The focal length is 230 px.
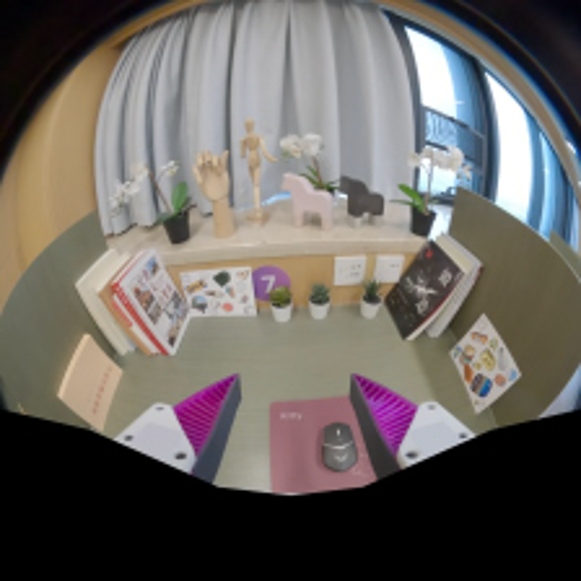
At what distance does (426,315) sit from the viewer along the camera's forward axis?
0.503 meters

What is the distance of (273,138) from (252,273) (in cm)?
54.4

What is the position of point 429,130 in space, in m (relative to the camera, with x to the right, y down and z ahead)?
(0.751, -0.862, 0.810)

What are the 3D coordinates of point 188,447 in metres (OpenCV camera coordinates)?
(-0.040, 0.062, 0.065)

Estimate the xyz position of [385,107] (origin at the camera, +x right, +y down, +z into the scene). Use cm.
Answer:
(38.3, -74.2, 62.7)

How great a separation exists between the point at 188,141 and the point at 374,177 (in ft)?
2.509

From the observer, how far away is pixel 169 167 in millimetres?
503

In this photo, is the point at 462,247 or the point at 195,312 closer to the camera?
the point at 462,247

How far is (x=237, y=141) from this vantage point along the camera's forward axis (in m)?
0.680

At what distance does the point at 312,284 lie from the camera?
637 mm

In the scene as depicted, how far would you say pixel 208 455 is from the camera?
0.072m

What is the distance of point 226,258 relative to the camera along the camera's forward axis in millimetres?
584

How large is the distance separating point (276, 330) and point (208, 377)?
8.73 inches

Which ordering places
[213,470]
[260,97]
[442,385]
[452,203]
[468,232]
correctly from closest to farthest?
[213,470]
[442,385]
[468,232]
[260,97]
[452,203]

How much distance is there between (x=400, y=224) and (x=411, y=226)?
6.9 centimetres

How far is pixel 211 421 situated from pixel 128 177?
3.357ft

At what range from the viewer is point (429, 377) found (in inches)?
17.69

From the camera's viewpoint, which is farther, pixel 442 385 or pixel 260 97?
pixel 260 97

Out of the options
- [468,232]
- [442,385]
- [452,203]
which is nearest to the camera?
[442,385]

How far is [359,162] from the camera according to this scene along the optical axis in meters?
0.779

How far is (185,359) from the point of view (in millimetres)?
535

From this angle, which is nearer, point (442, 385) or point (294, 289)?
point (442, 385)

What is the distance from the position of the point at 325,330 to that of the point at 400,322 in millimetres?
217
